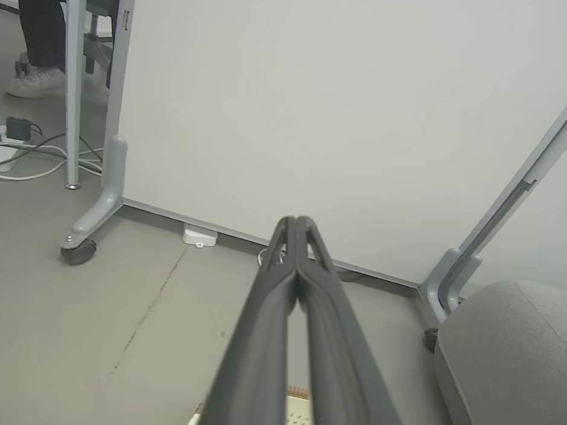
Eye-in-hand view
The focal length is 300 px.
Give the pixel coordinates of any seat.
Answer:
(523, 359)
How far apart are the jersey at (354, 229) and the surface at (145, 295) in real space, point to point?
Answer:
Not in this picture
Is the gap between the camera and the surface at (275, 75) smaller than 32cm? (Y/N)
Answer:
N
